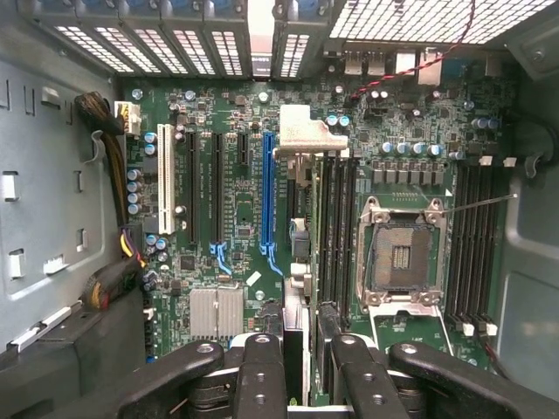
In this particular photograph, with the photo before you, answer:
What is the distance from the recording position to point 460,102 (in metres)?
0.28

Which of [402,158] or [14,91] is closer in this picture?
[14,91]

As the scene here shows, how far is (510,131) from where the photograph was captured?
28.9 centimetres

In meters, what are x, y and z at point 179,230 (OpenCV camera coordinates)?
(-0.082, 0.014, 0.286)

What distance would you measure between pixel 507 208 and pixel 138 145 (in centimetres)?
31.7

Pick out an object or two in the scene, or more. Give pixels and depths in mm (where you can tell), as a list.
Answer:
- motherboard [231,226]: 288 mm
- empty processor socket [400,253]: 295 mm
- gpu [298,218]

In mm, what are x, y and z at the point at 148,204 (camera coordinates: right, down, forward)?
(-107, -8, 282)

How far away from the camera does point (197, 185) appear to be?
28.1cm

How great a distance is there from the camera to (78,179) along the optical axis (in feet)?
0.73

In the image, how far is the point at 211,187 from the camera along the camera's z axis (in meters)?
0.28

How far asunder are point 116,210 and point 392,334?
0.849 feet

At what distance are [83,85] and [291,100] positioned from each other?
14.9 cm

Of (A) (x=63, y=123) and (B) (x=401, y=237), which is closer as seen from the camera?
(A) (x=63, y=123)

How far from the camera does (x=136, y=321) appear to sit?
25.5 centimetres

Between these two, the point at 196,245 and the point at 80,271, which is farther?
the point at 196,245

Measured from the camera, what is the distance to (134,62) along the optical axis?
23.4 centimetres

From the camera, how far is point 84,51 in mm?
210

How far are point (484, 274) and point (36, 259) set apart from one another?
33.1cm
